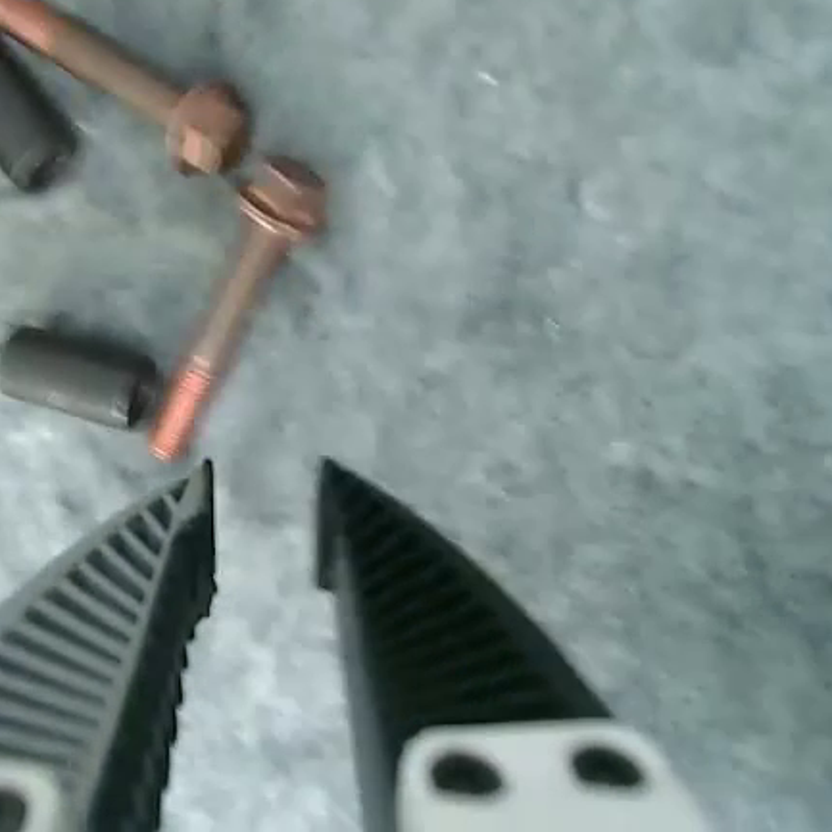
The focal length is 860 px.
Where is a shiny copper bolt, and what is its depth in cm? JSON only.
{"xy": [287, 196], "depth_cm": 17.5}
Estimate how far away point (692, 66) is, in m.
0.154
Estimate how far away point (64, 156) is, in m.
0.197
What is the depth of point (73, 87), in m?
0.195
